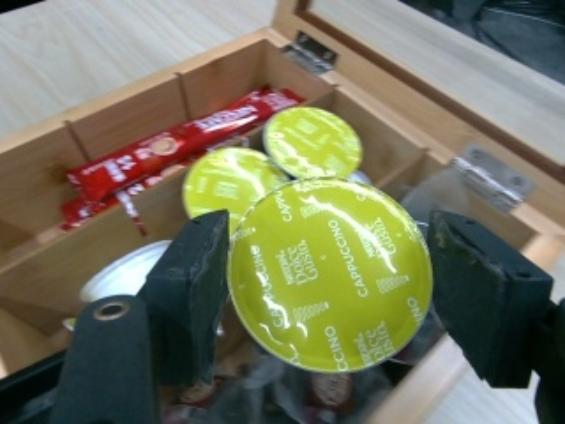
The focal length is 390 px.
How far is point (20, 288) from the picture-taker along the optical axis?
0.17 metres

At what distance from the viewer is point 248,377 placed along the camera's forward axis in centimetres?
16.7

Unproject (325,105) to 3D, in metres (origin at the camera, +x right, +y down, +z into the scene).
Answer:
(0.027, -0.066, 0.235)

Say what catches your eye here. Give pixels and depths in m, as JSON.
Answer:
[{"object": "yellow-lidded cappuccino capsule", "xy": [331, 265], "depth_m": 0.083}]

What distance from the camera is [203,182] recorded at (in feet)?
0.62

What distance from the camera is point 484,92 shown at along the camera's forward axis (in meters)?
0.35

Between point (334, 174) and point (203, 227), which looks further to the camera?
point (334, 174)

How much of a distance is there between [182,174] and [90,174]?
0.215 feet

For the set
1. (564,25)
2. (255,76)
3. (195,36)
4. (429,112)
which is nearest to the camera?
(429,112)

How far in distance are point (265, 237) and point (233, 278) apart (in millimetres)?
11

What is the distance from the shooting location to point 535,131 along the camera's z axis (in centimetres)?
32.3

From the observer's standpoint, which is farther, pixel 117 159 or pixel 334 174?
pixel 117 159

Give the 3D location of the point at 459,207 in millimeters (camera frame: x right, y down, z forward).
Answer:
(85, -2, 181)

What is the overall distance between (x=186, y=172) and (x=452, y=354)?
143 mm

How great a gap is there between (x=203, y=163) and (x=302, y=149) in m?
0.05

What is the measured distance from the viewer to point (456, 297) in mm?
80

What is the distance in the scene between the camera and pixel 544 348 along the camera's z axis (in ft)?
0.21

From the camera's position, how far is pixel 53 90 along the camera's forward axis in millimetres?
342
